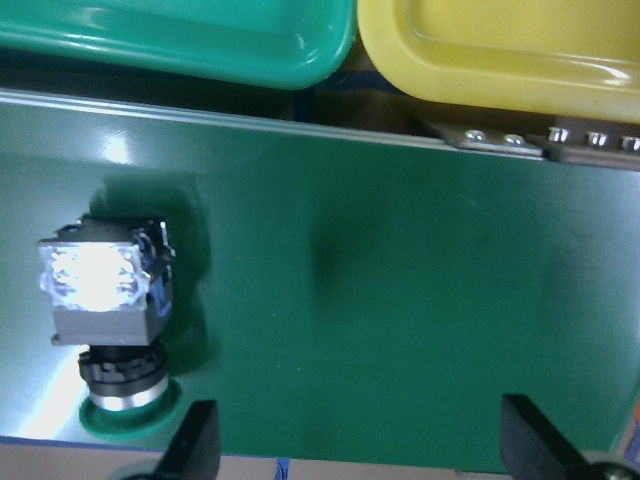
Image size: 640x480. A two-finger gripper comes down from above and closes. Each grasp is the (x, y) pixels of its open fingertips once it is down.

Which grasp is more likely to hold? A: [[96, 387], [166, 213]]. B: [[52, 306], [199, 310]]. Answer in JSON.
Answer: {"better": "B", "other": "blocked"}

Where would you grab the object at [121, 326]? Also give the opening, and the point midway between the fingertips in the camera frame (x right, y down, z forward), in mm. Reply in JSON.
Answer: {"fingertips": [[39, 270], [201, 270]], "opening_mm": 61, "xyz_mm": [-75, 11, 174]}

